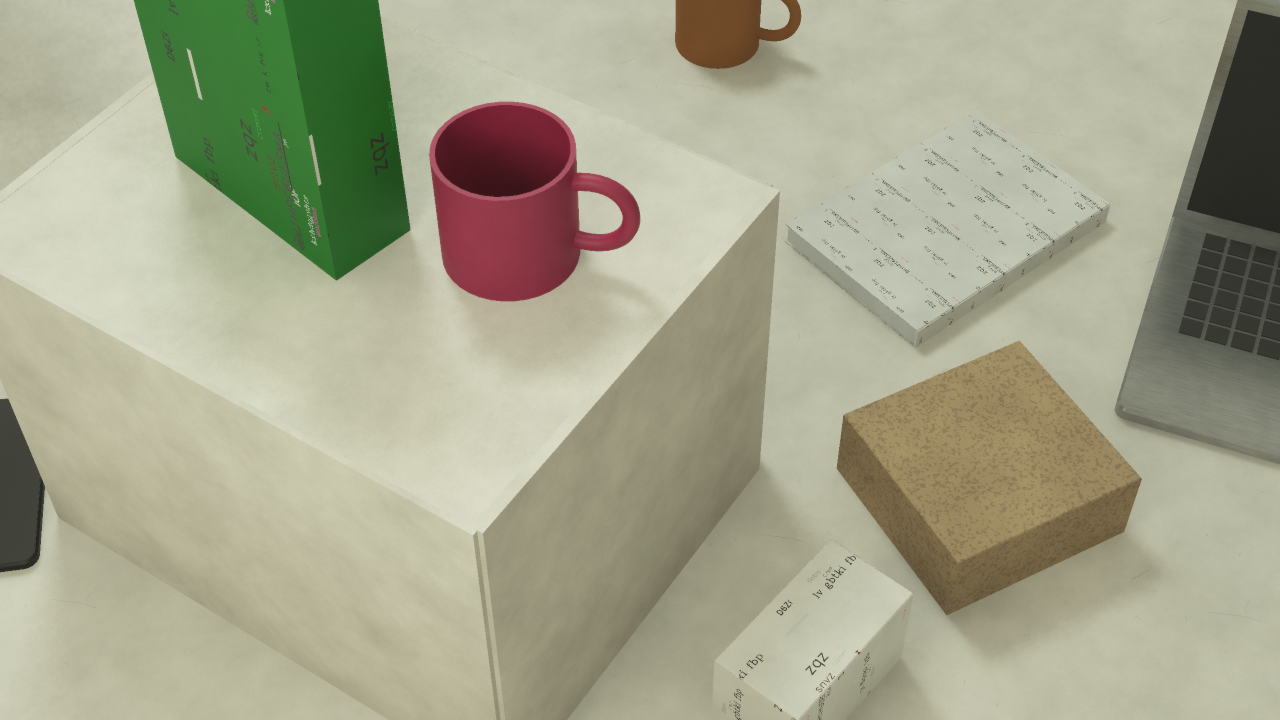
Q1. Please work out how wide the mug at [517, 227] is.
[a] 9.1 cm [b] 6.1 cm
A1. [a]

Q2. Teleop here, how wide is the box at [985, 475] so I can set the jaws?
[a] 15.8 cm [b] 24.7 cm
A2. [a]

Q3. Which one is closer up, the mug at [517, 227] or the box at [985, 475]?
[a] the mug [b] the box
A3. [a]

